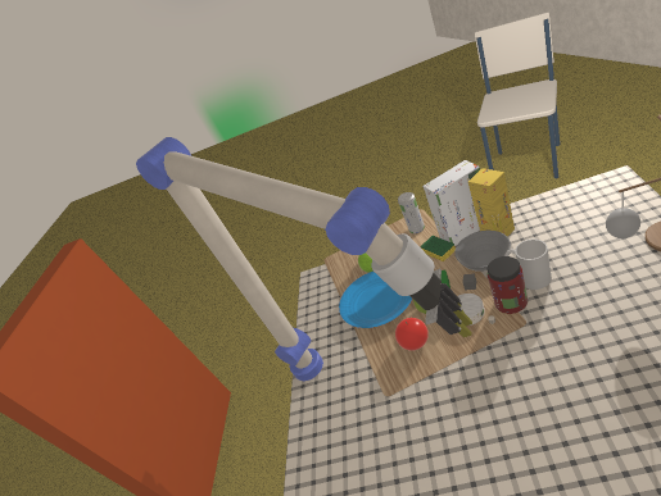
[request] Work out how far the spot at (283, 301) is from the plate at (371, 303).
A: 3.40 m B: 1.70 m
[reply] B
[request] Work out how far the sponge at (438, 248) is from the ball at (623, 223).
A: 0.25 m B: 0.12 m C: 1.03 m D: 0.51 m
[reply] D
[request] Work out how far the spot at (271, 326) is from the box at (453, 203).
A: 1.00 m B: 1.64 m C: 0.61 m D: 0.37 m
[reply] C
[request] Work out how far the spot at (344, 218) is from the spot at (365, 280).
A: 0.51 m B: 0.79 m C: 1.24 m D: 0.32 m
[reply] B
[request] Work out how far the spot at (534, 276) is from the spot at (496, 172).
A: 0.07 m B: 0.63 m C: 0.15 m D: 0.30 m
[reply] D
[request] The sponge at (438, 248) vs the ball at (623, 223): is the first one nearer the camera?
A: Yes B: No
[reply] B
